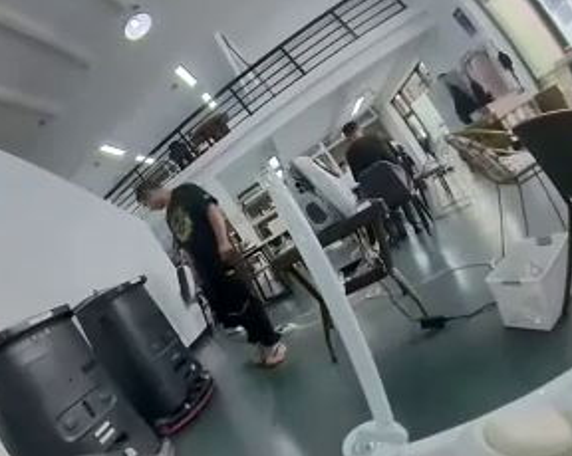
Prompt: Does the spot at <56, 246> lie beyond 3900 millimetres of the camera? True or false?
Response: false

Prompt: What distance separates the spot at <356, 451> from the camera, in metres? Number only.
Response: 0.229

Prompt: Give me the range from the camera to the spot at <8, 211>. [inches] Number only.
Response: 74.0

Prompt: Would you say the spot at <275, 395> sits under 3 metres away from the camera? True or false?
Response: true

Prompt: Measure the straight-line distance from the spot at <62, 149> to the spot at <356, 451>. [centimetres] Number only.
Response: 799.7

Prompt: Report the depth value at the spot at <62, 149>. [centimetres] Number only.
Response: 595.0

